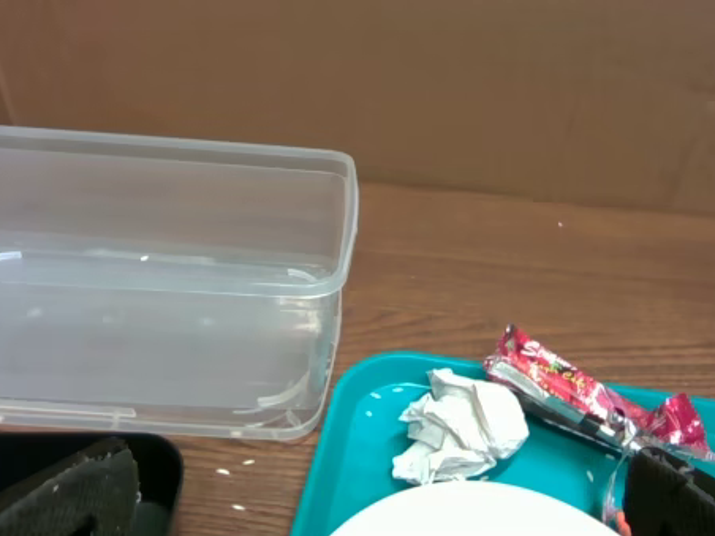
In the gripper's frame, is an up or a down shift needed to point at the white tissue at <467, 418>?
down
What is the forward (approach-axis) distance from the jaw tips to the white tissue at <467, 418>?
14.7 cm
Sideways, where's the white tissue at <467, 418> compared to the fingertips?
right 4.6 cm
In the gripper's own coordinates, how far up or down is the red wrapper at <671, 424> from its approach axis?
down 11.3 cm
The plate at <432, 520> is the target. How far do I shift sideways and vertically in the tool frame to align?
right 2.4 cm; down 13.7 cm
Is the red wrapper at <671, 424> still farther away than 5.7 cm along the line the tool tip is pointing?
yep
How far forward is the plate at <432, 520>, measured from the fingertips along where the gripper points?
10.0 cm
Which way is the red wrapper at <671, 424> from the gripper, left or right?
right
